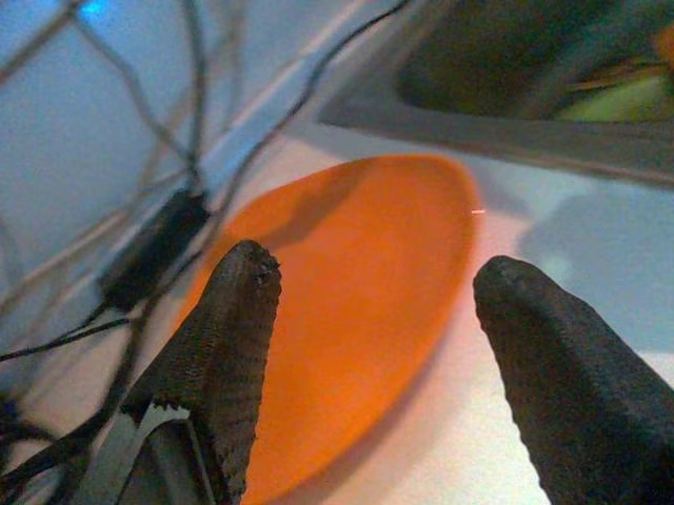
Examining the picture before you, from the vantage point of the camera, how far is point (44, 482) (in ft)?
0.998

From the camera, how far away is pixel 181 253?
40.9cm

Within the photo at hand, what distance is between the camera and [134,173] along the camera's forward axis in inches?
16.24

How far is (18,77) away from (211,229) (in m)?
0.197

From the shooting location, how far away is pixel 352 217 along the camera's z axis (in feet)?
0.923

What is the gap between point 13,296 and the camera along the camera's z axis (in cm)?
40.8

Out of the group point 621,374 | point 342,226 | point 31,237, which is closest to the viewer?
point 621,374

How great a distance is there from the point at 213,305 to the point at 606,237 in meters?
0.166

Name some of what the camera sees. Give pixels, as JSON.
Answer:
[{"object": "green plate", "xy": [621, 100]}]

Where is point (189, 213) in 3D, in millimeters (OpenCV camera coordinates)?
(-148, -43, 413)

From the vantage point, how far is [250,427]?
0.081 metres

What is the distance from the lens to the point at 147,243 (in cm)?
40.6

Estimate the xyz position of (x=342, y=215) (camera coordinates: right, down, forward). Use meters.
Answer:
(0.001, -0.028, 0.290)

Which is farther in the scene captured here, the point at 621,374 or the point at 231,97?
the point at 231,97

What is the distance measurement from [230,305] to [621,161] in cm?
18.8

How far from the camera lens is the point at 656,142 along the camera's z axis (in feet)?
0.596

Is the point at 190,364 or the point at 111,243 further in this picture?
the point at 111,243

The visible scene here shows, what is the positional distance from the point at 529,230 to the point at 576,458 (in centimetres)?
14.9
